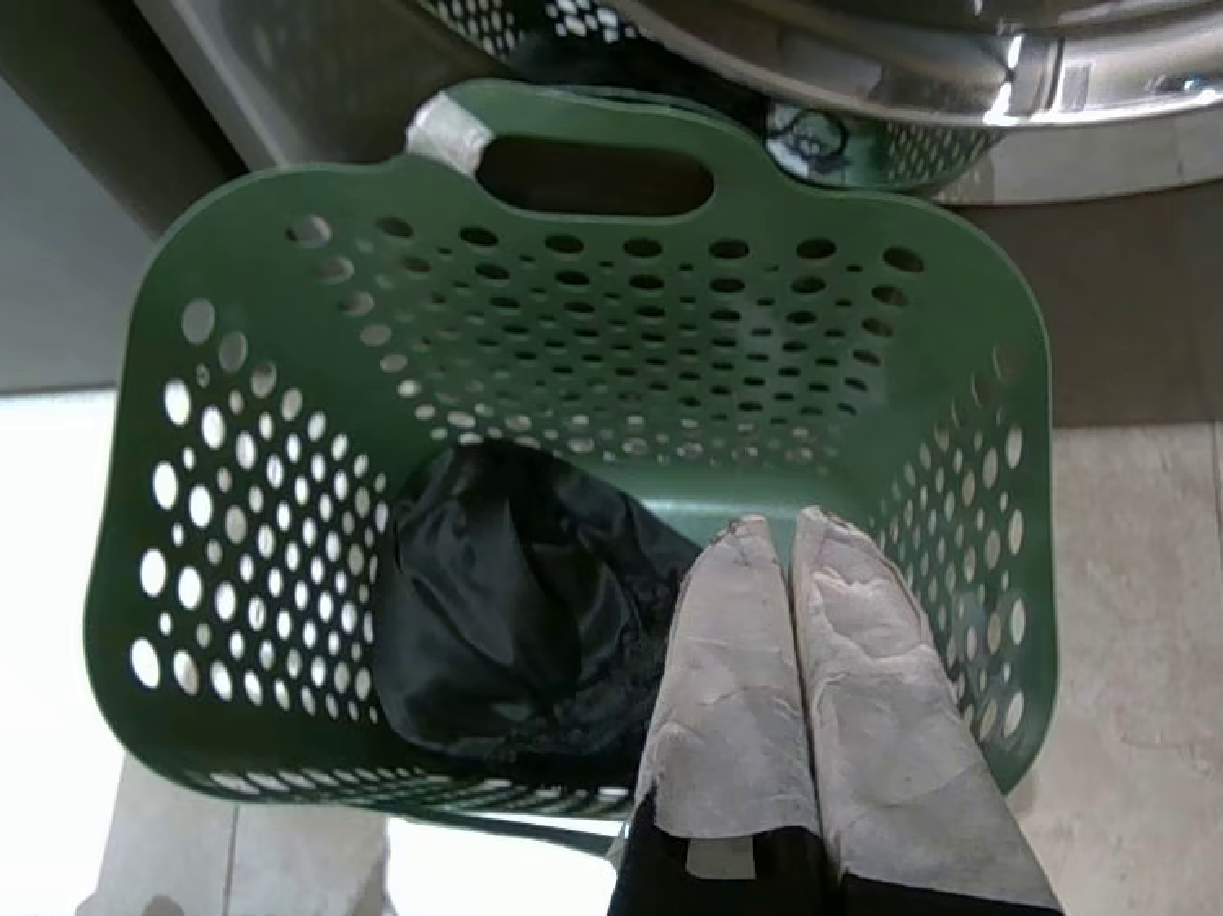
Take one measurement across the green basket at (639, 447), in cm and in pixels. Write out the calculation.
Physical size ≈ 38.2 cm
Edge pixels: (110, 459), (1053, 438)
Size in the image = √((1053 − 110)² + (459 − 438)²) = 943 px
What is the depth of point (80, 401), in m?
0.760
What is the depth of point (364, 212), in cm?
47.5
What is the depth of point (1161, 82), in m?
0.384
